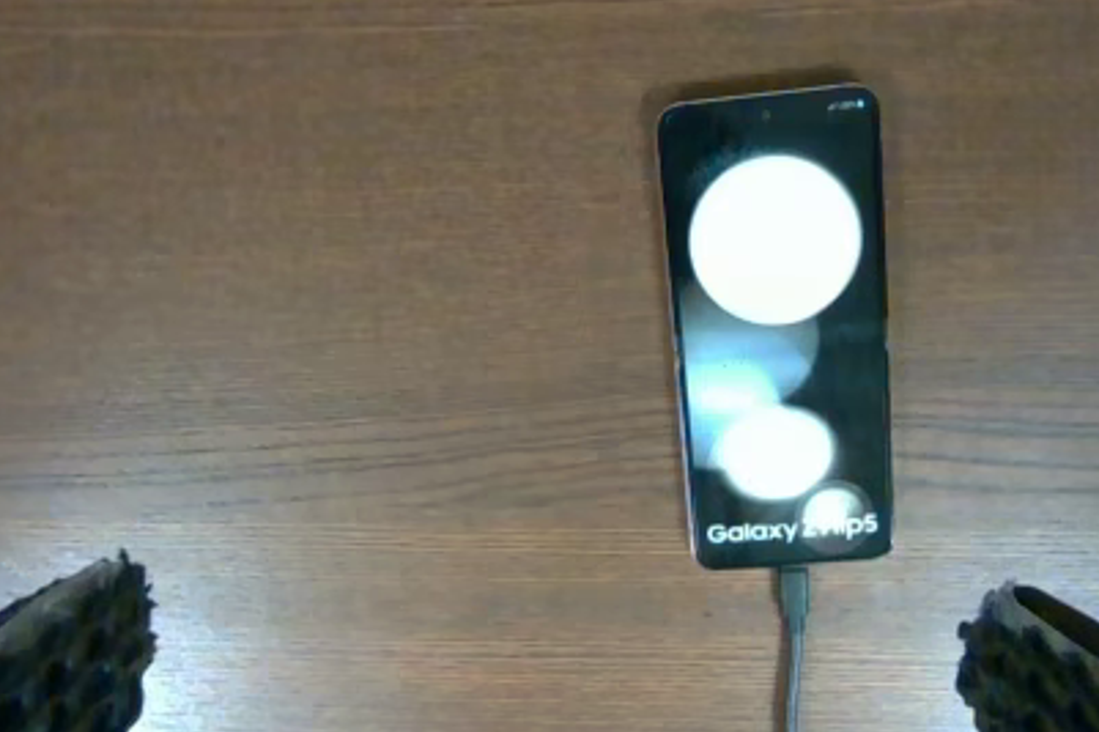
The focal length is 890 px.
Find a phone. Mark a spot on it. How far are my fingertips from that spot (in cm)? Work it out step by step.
Where the fingertips would meet: pixel (570, 626), depth ≈ 9.5 cm
Phone: pixel (774, 217), depth ≈ 29.3 cm
Forward = object depth - fingertip depth = 29.3 - 9.5 = 19.8 cm
Right of the fingertips ≈ 6.5 cm
Down from the fingertips ≈ -6.5 cm
Total distance = √(forward² + right² + down²) = √(19.8² + 6.5² + (-6.5)²) = 21.8 cm
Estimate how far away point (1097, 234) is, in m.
0.294
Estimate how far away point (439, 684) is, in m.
0.346
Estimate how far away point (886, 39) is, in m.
0.286
